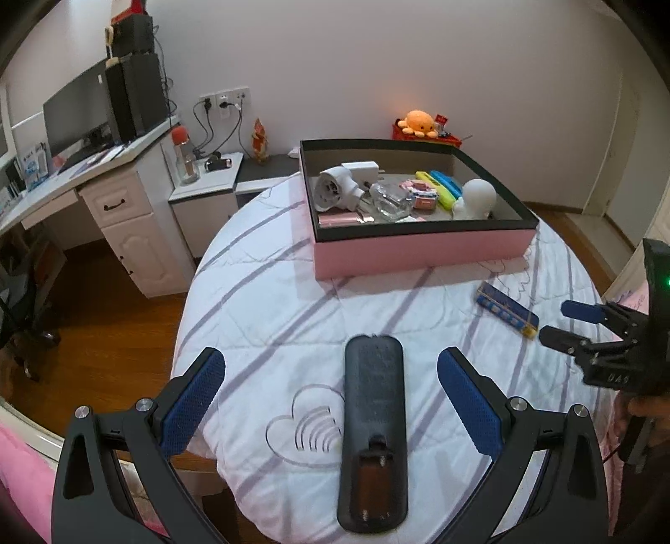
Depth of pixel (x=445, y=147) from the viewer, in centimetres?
39.3 cm

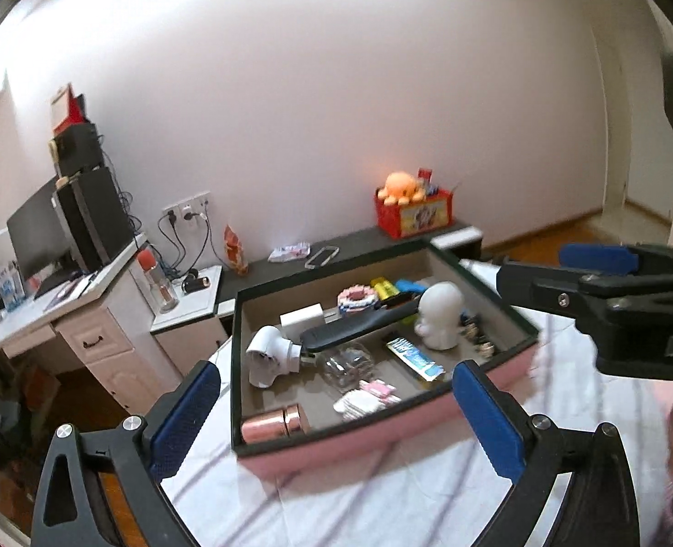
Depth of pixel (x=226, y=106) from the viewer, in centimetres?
98.9 cm

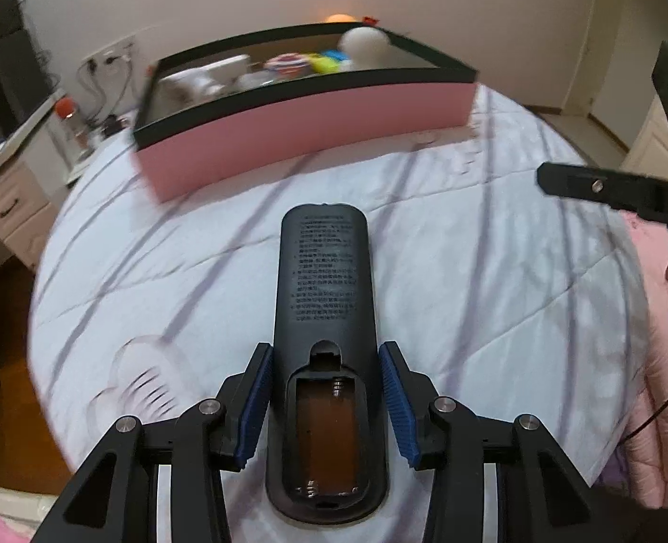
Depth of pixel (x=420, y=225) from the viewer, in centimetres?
16.4 cm

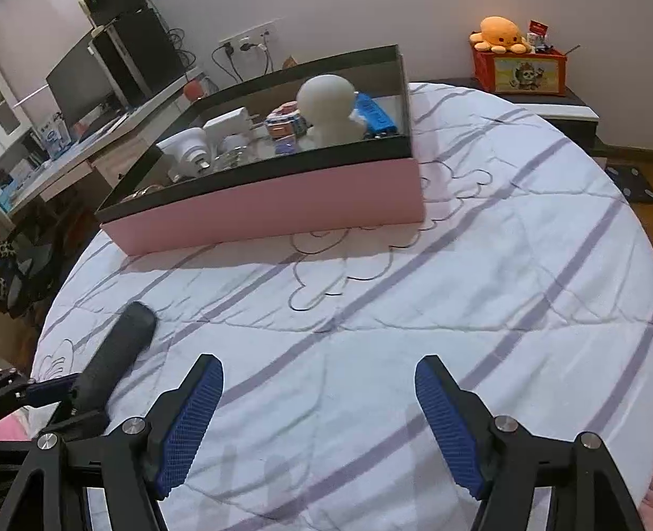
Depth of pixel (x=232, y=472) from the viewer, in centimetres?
12.6 cm

